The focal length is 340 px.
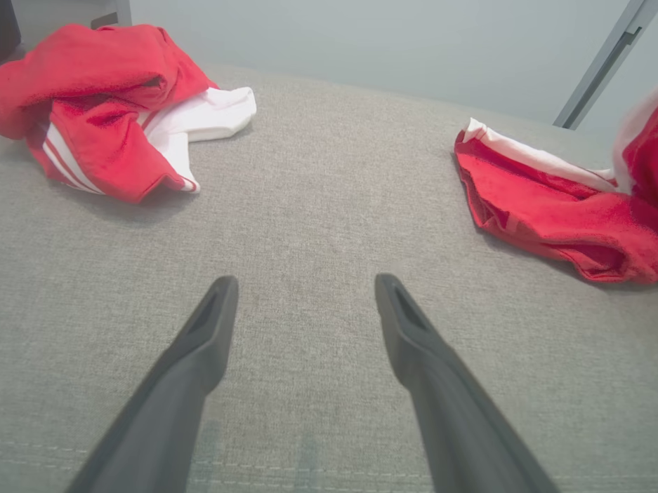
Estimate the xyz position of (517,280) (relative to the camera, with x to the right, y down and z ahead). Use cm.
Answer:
(12.6, 2.3, 23.4)

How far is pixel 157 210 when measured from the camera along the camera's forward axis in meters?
0.21

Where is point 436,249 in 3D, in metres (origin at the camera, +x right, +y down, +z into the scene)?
(0.072, 0.002, 0.236)

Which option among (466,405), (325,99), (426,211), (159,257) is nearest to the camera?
(466,405)

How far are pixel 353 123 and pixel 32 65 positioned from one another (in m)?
0.26

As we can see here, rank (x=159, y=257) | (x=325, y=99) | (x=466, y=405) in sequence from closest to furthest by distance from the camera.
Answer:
1. (x=466, y=405)
2. (x=159, y=257)
3. (x=325, y=99)

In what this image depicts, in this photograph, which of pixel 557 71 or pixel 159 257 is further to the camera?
pixel 557 71

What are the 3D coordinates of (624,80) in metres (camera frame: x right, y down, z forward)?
(0.654, -0.369, 0.773)

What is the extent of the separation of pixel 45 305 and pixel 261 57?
711 millimetres

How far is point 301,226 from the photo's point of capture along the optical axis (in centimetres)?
22.6

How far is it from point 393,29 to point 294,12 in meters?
0.20

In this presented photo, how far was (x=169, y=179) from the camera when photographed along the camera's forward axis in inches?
7.76

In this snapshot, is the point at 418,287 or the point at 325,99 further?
the point at 325,99

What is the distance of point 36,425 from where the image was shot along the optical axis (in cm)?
13.5

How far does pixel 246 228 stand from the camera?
0.22 meters

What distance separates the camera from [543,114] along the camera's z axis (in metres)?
0.82

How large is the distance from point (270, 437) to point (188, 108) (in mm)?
241

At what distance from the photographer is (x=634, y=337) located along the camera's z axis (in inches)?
8.87

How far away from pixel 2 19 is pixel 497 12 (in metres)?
1.62

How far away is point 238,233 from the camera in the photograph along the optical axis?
0.21m

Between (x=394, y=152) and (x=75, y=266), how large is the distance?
0.846 feet

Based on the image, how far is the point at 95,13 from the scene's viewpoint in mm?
1842

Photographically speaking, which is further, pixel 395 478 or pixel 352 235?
pixel 352 235
